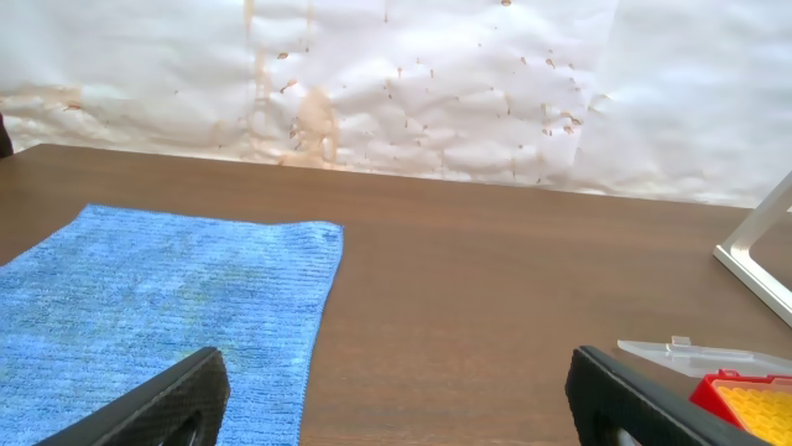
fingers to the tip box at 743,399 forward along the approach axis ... 111 millimeters
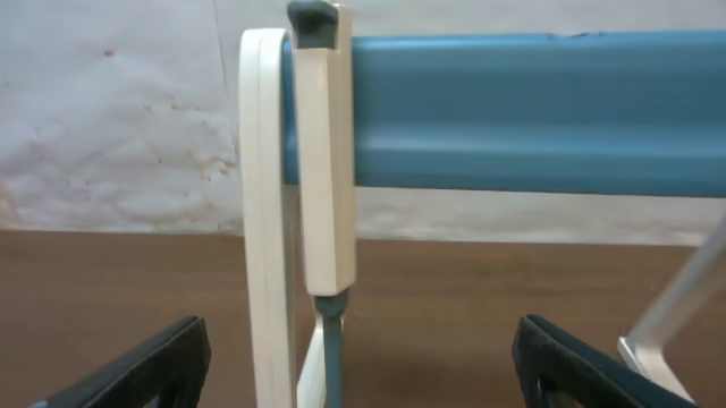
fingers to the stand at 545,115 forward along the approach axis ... 86 millimeters
